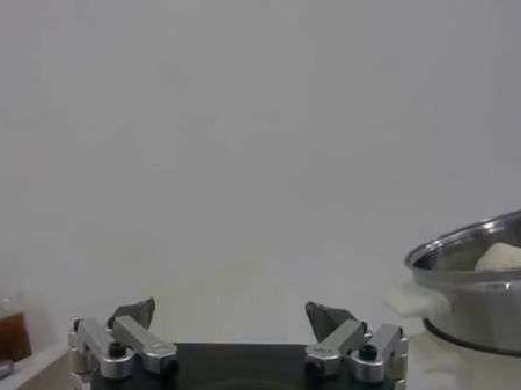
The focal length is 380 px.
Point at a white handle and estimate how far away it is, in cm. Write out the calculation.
Location: (417, 302)
Opposite edges: (386, 300), (447, 300)
Size in pixels = 447 − 386 = 61 px
True size ≈ 6.3 cm
Depth = focal length × true size ÷ size in pixels = 380 × 6.3 ÷ 61 = 39.2 cm
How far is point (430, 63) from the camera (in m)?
0.708
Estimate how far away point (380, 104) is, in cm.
72.3
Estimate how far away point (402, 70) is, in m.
0.716
